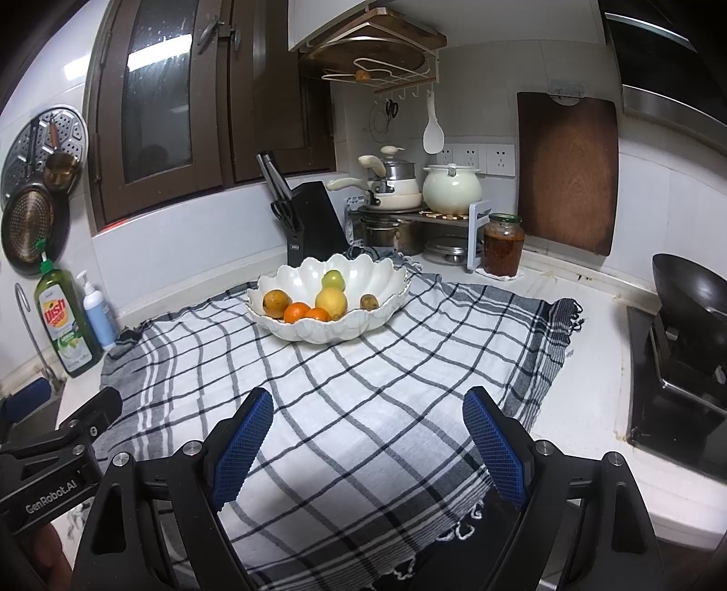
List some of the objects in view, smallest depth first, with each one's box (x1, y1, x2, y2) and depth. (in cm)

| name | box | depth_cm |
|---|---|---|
| checkered cloth | [95, 266, 581, 591] | 25.6 |
| orange fruit | [305, 307, 331, 322] | 41.6 |
| orange fruit | [283, 302, 310, 324] | 42.7 |
| yellow pear | [315, 287, 348, 321] | 44.5 |
| wooden cutting board | [517, 93, 618, 256] | 45.7 |
| green apple | [322, 270, 345, 291] | 55.0 |
| glass jar | [482, 213, 525, 276] | 57.3 |
| white scalloped bowl | [247, 254, 410, 344] | 57.9 |
| black knife block | [284, 181, 349, 267] | 70.8 |

